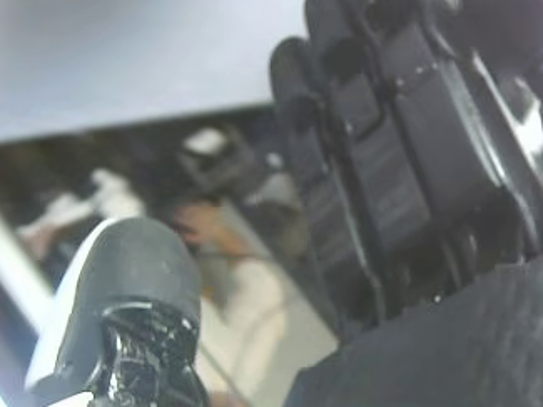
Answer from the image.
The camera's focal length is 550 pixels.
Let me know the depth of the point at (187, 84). About 19.2 in
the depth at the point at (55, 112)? About 16.4 in
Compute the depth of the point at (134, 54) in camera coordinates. About 16.2 in
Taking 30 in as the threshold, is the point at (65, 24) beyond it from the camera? No
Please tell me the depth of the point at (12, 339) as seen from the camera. About 22.5 in
